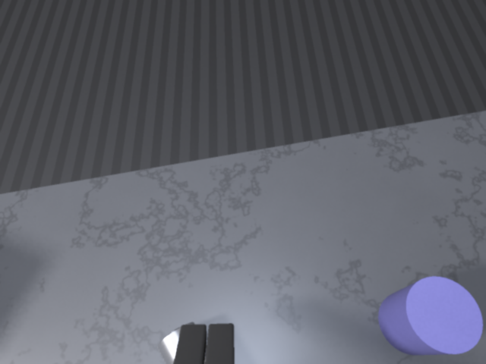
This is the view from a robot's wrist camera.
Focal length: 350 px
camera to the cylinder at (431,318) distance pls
around 13.0 cm
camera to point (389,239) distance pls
around 18.0 cm
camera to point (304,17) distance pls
around 26.5 cm
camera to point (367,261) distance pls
around 17.5 cm
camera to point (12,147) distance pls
around 21.8 cm
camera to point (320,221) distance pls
around 18.5 cm
